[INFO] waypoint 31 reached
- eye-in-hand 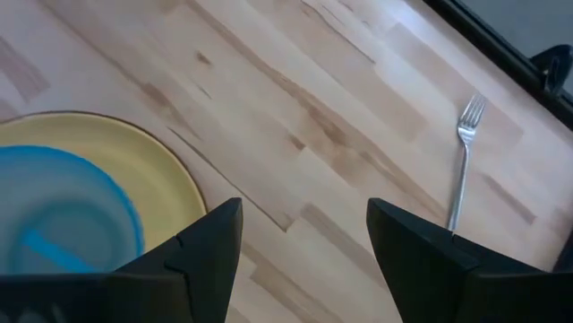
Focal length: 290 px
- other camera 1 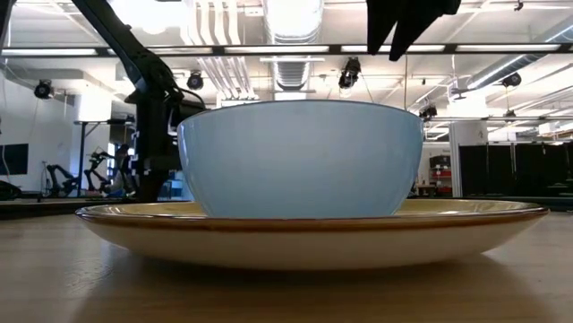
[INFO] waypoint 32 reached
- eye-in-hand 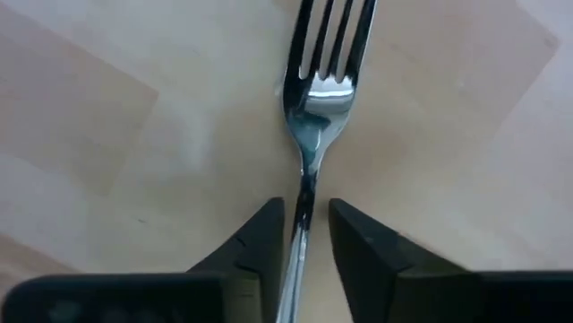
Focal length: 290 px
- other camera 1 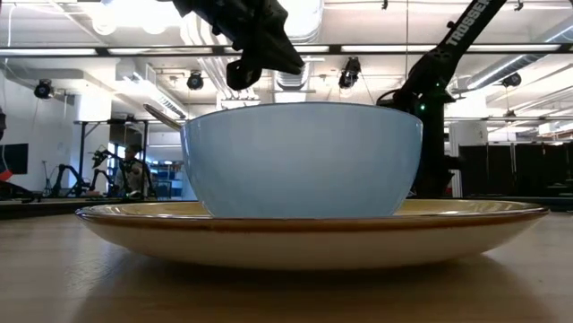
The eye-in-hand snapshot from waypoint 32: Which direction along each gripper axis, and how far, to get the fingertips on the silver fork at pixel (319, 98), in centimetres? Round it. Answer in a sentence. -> Measured from the fingertips in the gripper frame, the silver fork at pixel (319, 98) lies 0 cm to the right, 4 cm up and 1 cm forward.
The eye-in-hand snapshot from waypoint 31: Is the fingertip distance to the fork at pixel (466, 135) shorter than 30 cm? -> No
